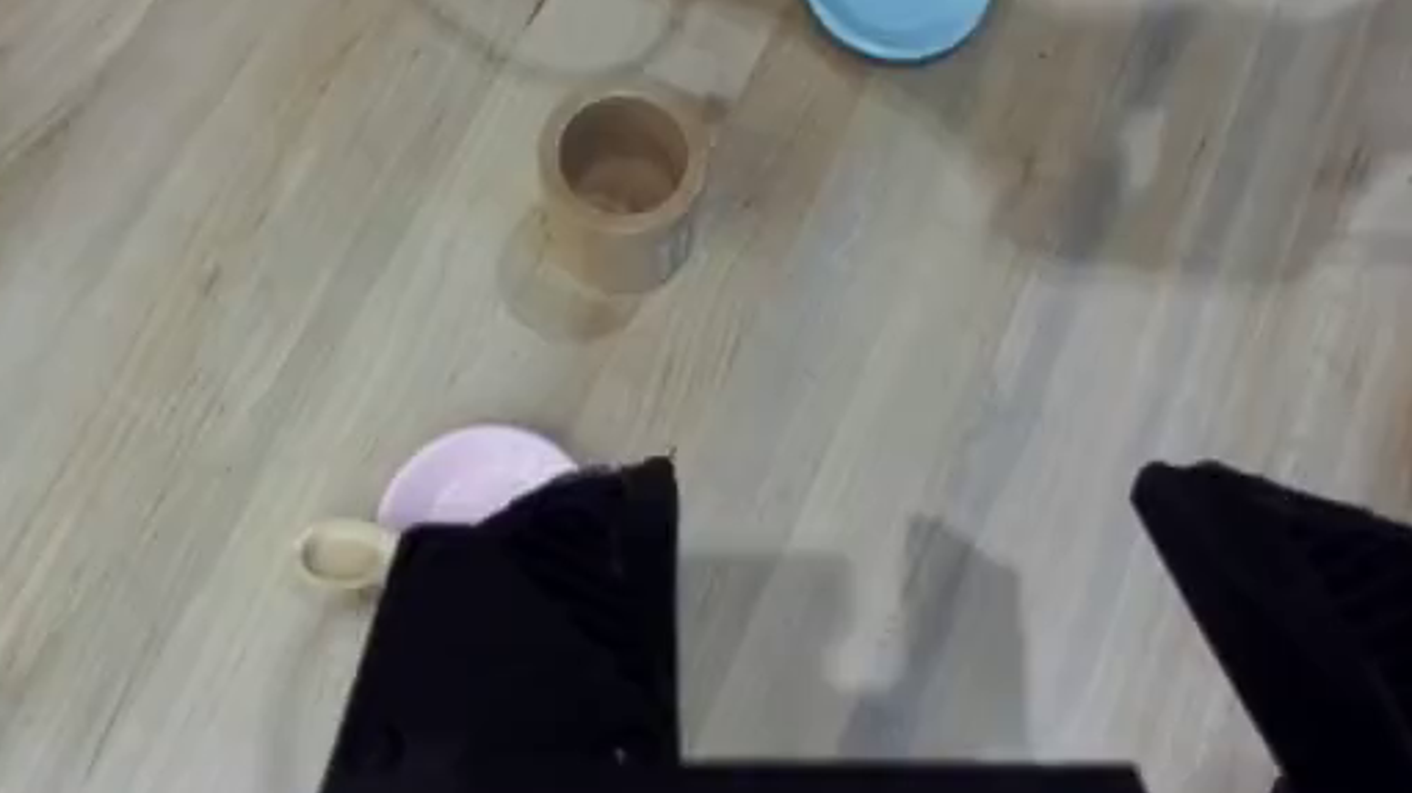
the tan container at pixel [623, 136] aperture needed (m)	0.053
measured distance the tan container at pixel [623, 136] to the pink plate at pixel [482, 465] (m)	0.128
